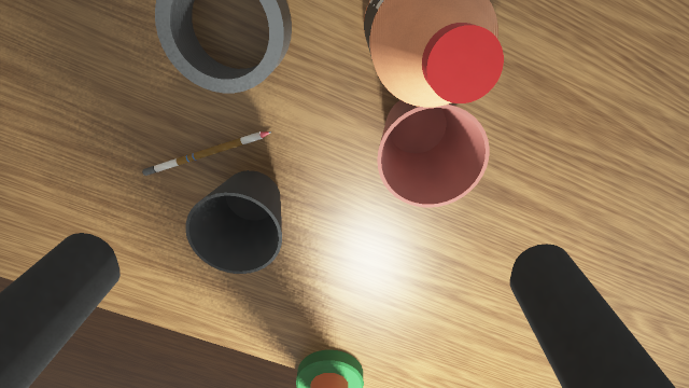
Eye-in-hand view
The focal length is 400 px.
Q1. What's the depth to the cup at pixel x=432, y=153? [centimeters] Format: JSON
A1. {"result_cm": 39.3}

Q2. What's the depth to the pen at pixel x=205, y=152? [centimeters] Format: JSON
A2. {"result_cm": 40.1}

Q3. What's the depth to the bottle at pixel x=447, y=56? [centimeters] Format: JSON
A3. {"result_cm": 15.8}

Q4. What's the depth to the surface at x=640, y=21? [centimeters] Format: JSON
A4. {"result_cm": 34.8}

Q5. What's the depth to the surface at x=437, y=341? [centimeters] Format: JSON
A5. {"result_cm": 52.3}

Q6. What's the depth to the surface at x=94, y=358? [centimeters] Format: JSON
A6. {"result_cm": 170.1}

